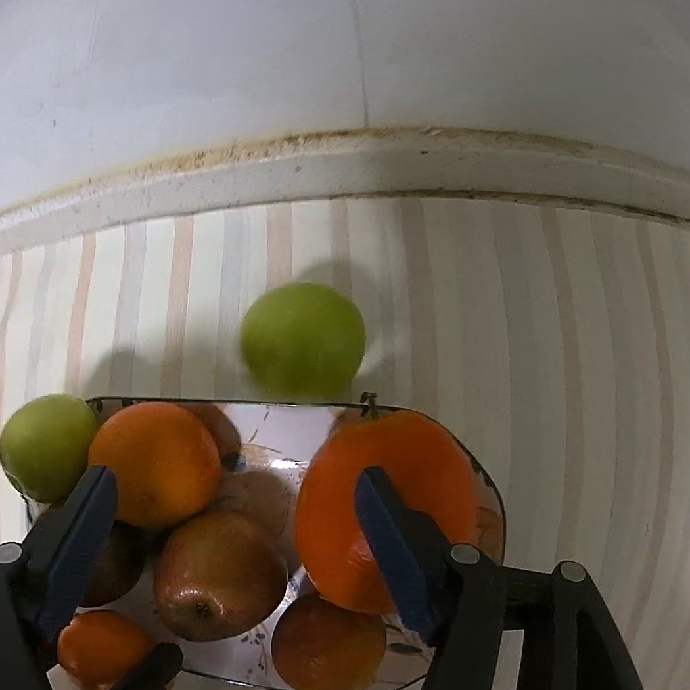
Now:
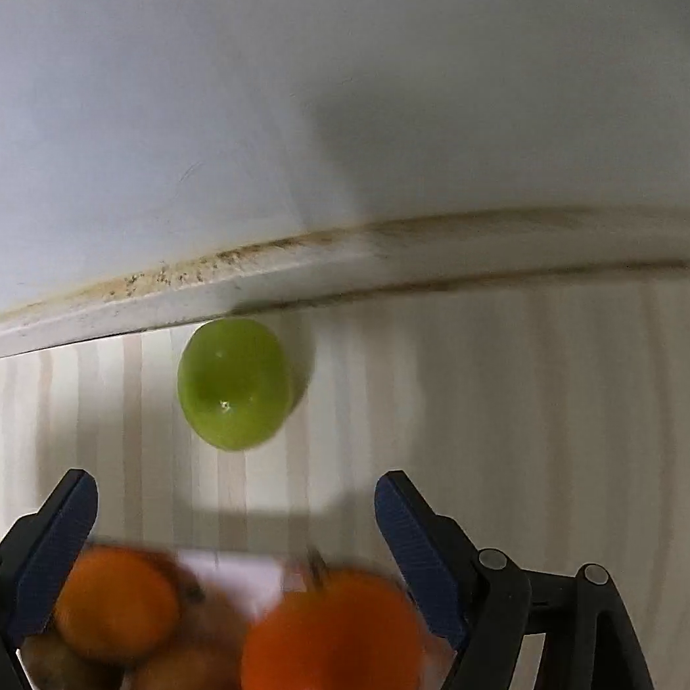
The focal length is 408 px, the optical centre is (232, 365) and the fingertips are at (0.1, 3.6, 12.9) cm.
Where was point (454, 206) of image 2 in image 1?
[487, 121]
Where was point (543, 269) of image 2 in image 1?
[555, 195]
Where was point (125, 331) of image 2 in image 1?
[179, 212]
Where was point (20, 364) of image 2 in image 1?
[60, 248]
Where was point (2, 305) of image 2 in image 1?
[58, 180]
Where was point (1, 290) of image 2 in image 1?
[72, 155]
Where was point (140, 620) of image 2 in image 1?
[178, 481]
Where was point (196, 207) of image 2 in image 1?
[280, 86]
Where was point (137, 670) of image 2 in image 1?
[173, 538]
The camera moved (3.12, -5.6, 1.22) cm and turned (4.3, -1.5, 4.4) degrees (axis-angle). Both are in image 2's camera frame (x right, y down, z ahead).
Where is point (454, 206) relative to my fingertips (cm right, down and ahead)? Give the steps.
Same point in image 1: (487, 121)
Lens distortion: too large to triangulate
Depth ≈ 14.4 cm
Right of the camera ≈ 9.4 cm
Down from the camera ≈ -6.7 cm
From the fingertips = (right, down, depth) - fingertips = (9.4, -6.7, 14.4) - (0.1, 3.6, 12.9) = (9.3, -10.3, 1.5) cm
Is that point where the fingertips would close? no
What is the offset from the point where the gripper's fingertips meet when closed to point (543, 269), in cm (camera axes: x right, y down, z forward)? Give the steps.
Same point in image 1: (555, 195)
Lens distortion: too large to triangulate
Depth ≈ 16.7 cm
Right of the camera ≈ 16.8 cm
Down from the camera ≈ -5.1 cm
From the fingertips = (right, down, depth) - fingertips = (16.8, -5.1, 16.7) - (0.1, 3.6, 12.9) = (16.7, -8.7, 3.8) cm
Is that point where the fingertips would close? no
